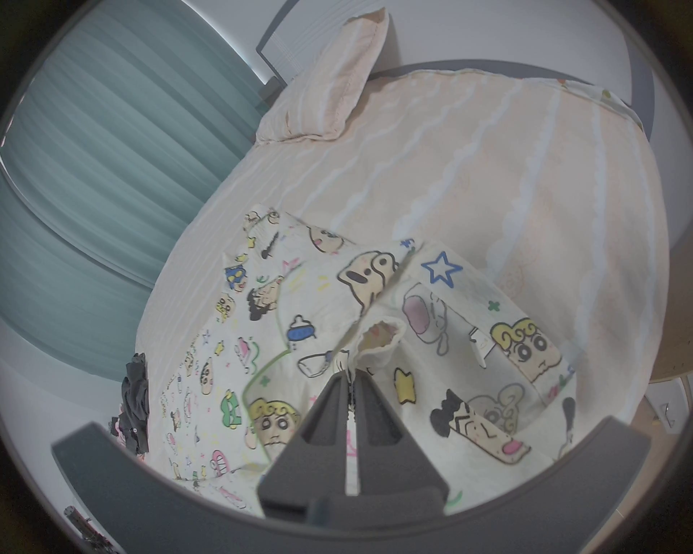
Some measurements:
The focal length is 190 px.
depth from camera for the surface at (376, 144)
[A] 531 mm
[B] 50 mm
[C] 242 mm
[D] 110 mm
[C] 242 mm

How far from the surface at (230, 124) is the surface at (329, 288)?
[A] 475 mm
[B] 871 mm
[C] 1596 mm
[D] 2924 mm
[C] 1596 mm

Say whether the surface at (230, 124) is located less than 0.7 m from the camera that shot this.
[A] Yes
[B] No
[B] No

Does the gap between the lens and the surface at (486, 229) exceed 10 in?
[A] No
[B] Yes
[A] No

